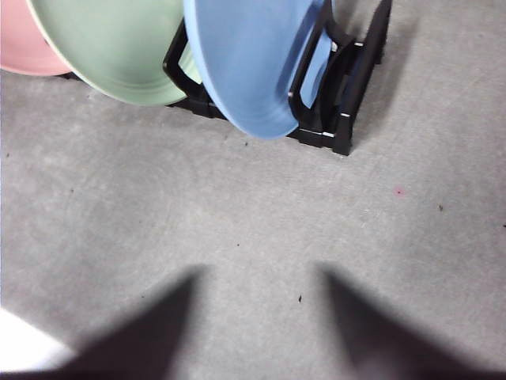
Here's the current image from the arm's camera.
> How do I reposition the tool tip sideways and up or down so it's aimed at the blue plate at pixel column 249, row 55?
Shift 8mm left and 68mm up.
> How far is the blue plate at pixel column 249, row 55 from where the picture was taken?
It's about 287mm away.
